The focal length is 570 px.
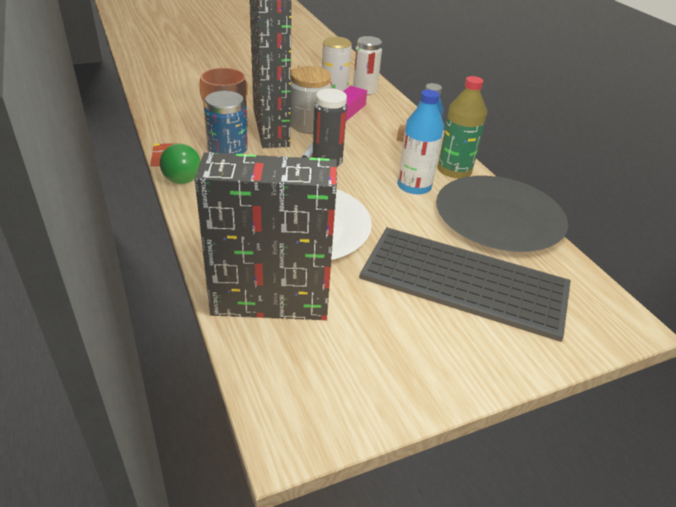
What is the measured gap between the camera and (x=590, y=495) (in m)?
1.631

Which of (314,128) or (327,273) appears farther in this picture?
(314,128)

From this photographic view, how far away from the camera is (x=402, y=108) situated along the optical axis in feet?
4.395

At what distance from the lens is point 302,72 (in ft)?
3.851

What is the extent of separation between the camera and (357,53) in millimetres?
1325

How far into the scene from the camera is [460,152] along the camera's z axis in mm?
1078

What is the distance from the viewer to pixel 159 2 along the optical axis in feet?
5.971

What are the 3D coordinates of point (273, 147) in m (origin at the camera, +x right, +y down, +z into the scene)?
(-0.131, -0.215, 1.159)

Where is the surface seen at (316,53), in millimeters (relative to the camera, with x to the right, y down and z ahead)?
(-59, -549, 1571)

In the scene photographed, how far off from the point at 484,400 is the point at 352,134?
0.691m

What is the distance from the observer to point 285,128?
3.735 feet

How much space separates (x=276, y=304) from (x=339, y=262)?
15.7 centimetres

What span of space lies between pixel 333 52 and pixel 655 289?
178.0 cm

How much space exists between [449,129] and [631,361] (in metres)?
0.514

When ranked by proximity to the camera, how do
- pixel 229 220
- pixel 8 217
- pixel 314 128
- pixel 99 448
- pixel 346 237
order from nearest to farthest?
pixel 8 217 < pixel 99 448 < pixel 229 220 < pixel 346 237 < pixel 314 128

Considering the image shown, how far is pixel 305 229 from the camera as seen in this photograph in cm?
69.8

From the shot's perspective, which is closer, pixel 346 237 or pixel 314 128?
pixel 346 237

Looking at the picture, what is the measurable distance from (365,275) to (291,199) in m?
0.234

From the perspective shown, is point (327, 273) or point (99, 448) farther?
point (327, 273)

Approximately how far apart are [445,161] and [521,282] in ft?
1.092

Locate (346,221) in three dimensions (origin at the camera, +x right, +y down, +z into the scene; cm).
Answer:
(1.5, -5.4, 97.1)

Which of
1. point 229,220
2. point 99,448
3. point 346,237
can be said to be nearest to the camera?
point 99,448

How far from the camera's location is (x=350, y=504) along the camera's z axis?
156.6 cm
